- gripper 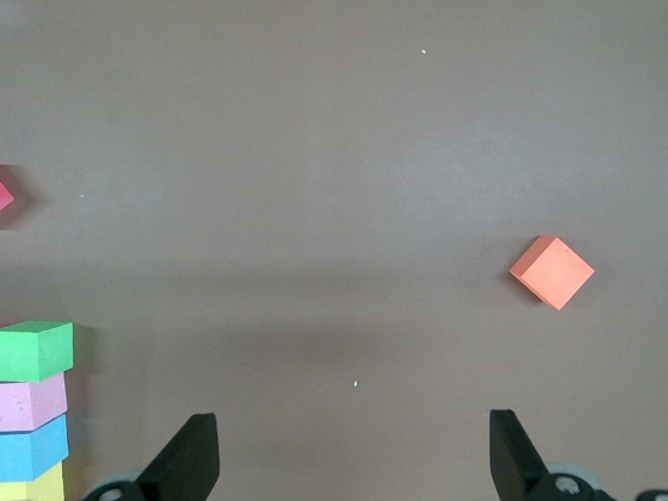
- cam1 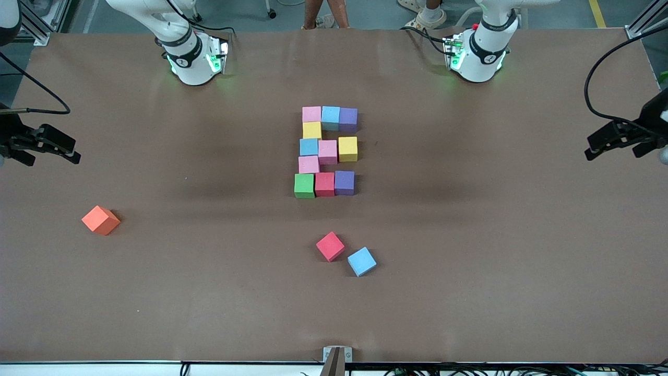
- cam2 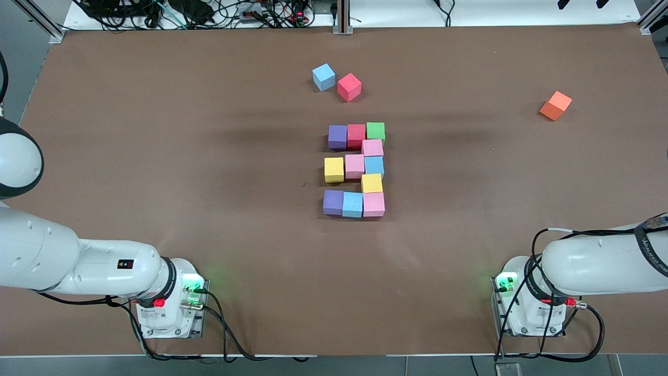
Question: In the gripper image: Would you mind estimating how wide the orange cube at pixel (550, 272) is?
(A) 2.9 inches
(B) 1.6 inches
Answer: A

